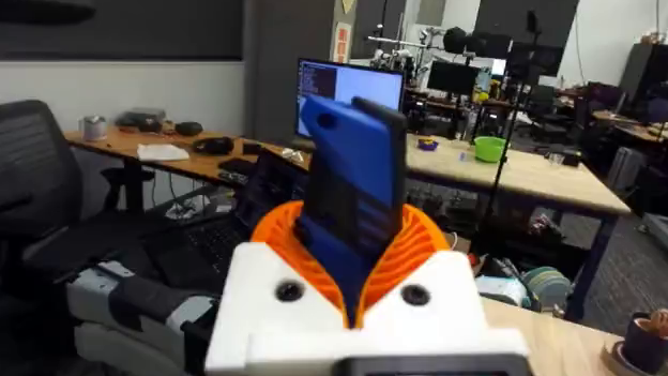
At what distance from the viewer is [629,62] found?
5.746 m

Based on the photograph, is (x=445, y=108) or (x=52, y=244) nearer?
(x=52, y=244)

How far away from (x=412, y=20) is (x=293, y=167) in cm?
556.6

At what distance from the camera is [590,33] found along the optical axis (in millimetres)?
5816

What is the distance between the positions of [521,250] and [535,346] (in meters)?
1.545

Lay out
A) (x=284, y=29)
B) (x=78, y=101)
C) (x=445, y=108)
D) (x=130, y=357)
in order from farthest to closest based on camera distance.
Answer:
(x=445, y=108) > (x=284, y=29) > (x=78, y=101) > (x=130, y=357)

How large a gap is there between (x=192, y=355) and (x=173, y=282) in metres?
0.421

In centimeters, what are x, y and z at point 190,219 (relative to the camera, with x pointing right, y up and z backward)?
(-100.0, -21.5, -273.9)

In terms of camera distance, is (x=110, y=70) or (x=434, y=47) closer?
(x=110, y=70)

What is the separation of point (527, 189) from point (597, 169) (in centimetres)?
390.2

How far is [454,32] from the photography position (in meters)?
5.574

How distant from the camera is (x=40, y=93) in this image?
1838mm

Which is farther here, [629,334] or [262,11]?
[262,11]

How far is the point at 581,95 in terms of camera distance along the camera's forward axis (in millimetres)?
5647

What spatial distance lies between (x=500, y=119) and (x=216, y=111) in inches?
108.22

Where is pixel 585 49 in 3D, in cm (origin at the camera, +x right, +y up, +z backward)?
(384.1, 211.8, -589.9)

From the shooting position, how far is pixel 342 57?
3.329 meters

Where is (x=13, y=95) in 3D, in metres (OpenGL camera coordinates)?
(-1.418, 0.409, -1.740)

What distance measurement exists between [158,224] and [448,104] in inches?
167.40

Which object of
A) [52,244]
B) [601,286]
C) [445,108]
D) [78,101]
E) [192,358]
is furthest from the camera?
[445,108]

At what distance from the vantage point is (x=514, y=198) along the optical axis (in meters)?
2.056

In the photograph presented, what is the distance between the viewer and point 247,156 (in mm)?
1904

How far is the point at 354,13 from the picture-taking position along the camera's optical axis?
3367 mm
